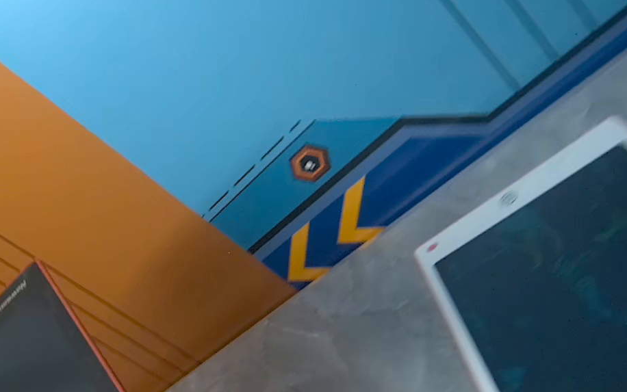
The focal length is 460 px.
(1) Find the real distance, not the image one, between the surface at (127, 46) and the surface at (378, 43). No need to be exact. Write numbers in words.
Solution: twenty-five centimetres
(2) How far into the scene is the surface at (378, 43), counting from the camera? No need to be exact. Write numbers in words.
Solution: forty-nine centimetres
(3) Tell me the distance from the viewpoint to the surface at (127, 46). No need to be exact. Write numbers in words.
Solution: forty-four centimetres
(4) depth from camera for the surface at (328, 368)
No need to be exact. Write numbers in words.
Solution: fifty centimetres
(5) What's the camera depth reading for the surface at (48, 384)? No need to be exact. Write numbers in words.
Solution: twenty-two centimetres
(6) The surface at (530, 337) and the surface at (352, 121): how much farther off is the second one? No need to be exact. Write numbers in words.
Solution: thirteen centimetres
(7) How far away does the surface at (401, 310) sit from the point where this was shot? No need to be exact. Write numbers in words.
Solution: forty-eight centimetres
